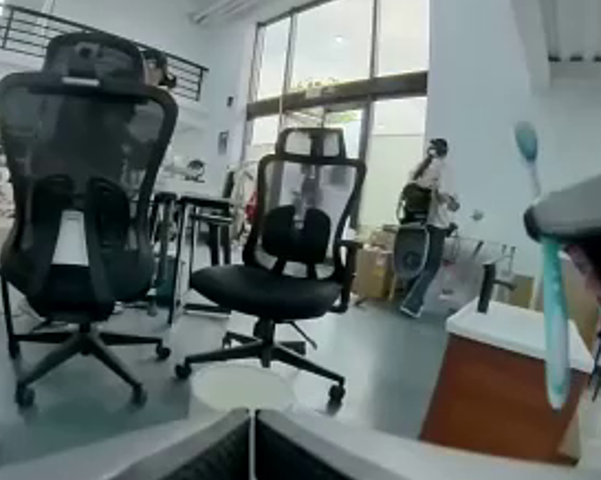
What is the depth value of the surface at (331, 232)?
Answer:
Around 1.48 m.
Estimate how far from the lens the surface at (470, 285) is.
Answer:
The depth is 3.21 m.
Give the depth of the surface at (9, 31) relative to the camera.
Answer:
Close to 3.52 m.
